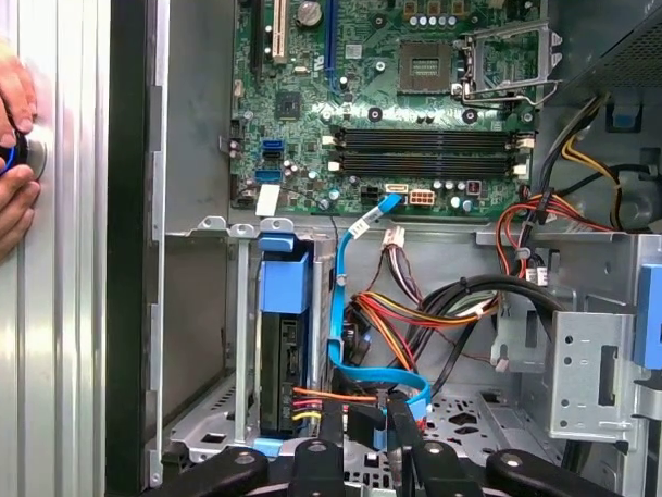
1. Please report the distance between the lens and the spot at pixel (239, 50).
36 cm
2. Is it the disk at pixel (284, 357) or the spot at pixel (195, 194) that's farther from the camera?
the spot at pixel (195, 194)
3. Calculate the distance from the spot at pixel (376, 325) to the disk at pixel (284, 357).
10 cm
